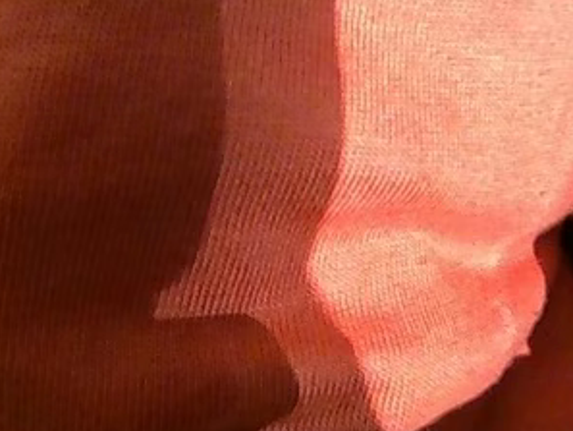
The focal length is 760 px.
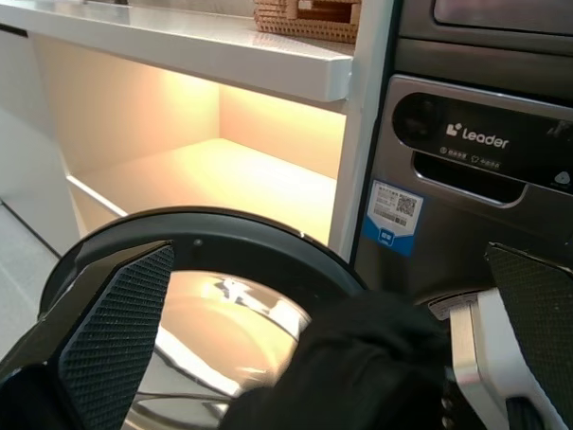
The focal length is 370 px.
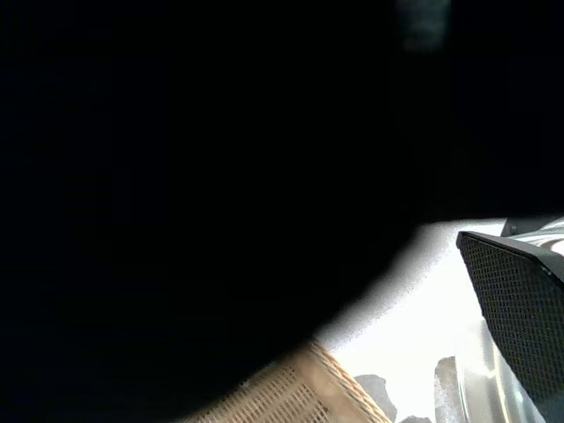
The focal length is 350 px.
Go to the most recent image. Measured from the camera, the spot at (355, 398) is 32cm away.
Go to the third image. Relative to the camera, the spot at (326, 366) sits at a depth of 34cm.
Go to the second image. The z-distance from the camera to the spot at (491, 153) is 30cm.
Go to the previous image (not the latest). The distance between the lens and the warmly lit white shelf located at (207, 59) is 38cm.
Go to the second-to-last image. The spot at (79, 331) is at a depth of 7cm.
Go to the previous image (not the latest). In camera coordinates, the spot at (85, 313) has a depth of 7cm.
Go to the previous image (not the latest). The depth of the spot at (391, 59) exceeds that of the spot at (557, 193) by 5cm.
